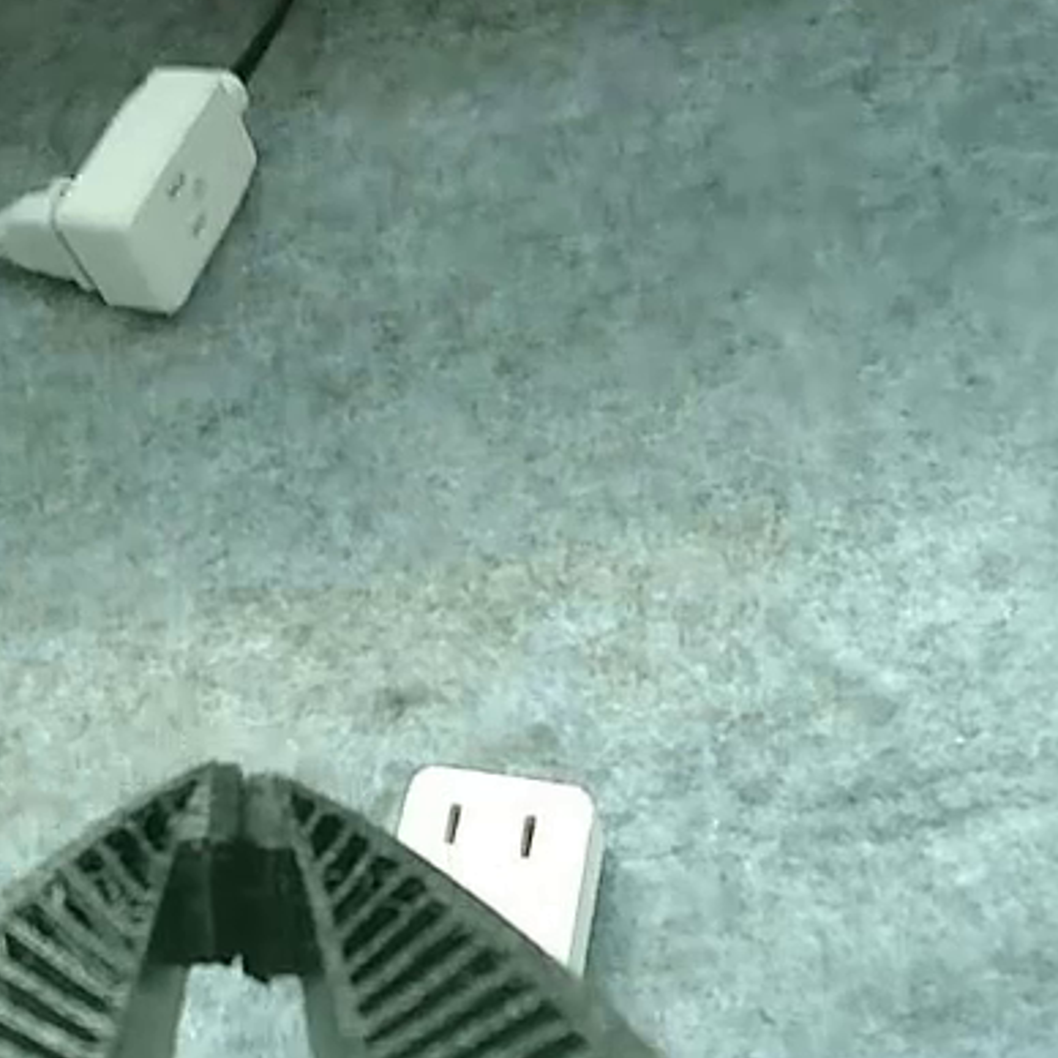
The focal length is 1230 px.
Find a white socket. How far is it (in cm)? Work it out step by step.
Location: (497, 849)
Endpoints: (431, 767), (595, 893)
Span in pixels = √((595 − 431)² + (893 − 767)²) = 207 px
True span ≈ 3.4 cm
Depth = focal length × true span ÷ span in pixels = 1230 × 3.4 ÷ 207 = 20.2 cm
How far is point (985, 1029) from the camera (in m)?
0.192
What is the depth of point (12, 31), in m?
0.367
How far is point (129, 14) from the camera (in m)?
0.362
